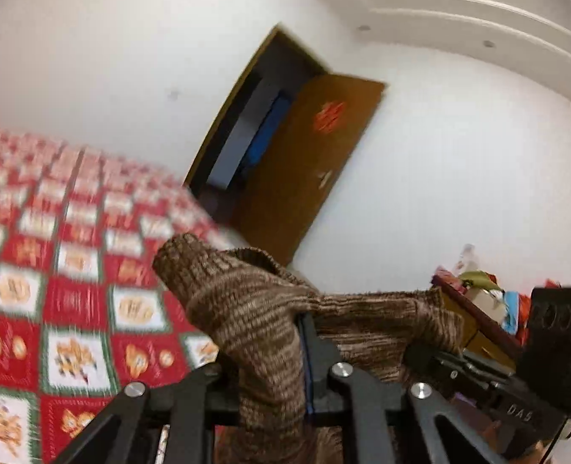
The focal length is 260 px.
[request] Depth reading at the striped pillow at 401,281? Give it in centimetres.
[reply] not in frame
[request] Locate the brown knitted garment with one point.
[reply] 251,305
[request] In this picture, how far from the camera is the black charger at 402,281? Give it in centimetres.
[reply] can't see any black charger
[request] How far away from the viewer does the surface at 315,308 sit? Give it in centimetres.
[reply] 12.1
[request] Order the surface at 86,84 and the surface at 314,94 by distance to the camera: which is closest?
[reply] surface at 86,84
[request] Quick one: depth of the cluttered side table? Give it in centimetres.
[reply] 85.1
